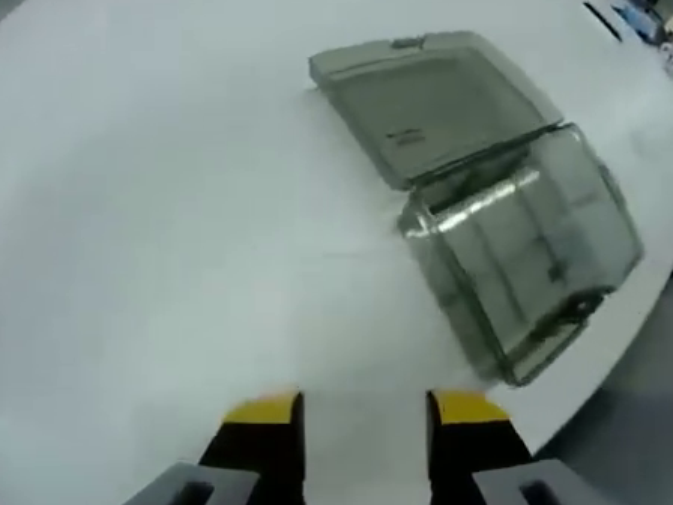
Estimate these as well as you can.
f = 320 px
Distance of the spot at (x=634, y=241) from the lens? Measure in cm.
about 16.0cm
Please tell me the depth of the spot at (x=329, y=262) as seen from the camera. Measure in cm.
about 18.7cm
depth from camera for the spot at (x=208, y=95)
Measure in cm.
about 21.1cm
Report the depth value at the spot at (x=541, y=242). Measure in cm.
about 20.1cm
